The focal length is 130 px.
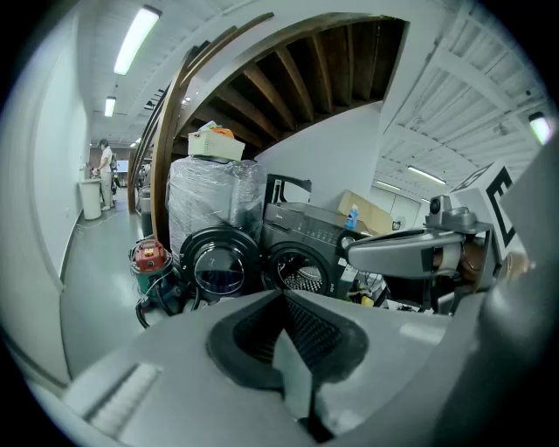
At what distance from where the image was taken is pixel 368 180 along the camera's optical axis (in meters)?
1.619

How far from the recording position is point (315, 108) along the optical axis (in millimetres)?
1317

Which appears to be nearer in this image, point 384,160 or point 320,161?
point 320,161

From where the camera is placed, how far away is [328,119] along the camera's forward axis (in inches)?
54.77

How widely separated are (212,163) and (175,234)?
2.023 feet

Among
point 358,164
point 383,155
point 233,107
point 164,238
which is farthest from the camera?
point 383,155

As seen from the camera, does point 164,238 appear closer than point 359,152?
Yes

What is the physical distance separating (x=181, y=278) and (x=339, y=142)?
2.332m

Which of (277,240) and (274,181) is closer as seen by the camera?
(277,240)

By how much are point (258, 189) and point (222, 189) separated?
26.7 centimetres

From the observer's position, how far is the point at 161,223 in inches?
42.06

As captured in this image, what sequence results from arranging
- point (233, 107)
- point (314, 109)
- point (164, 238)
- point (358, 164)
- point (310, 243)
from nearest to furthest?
point (310, 243) → point (233, 107) → point (164, 238) → point (314, 109) → point (358, 164)

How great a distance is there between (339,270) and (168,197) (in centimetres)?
127.3

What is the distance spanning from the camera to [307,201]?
4.953 feet

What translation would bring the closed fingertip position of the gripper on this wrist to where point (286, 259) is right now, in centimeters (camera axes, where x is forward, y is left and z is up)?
(109.1, -5.1, -26.9)

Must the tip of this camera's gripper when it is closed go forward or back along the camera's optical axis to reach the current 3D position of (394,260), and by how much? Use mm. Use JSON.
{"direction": "back", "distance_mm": 19}

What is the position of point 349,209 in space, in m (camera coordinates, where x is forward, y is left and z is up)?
(1.081, -0.610, 0.141)

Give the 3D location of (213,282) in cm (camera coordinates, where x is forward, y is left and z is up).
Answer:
(70.9, 40.2, -34.6)

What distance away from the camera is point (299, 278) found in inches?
43.81

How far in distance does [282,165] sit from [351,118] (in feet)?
3.747

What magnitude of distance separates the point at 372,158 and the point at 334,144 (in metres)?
0.572

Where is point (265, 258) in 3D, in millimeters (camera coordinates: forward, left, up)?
(821, 93, -216)

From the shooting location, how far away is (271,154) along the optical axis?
177.1 cm

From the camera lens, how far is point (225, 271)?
64.5 centimetres

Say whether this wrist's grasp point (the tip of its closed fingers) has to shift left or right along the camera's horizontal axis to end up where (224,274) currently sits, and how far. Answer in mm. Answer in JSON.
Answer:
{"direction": "left", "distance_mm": 332}

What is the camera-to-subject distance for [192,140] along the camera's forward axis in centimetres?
67.1

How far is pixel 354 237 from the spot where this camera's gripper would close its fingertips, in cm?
53.6
